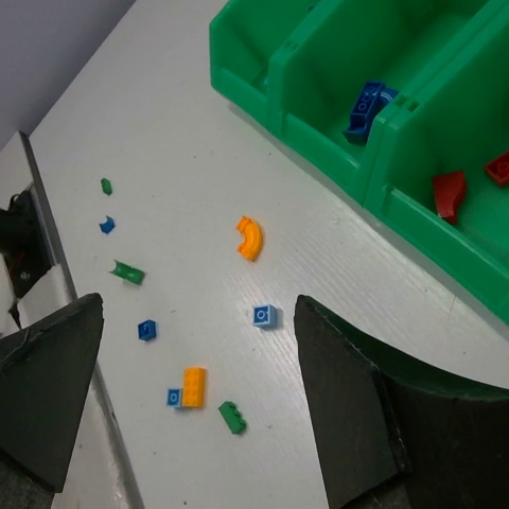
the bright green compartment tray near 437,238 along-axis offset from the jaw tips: 0.08 m
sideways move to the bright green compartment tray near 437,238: right: 0.14 m
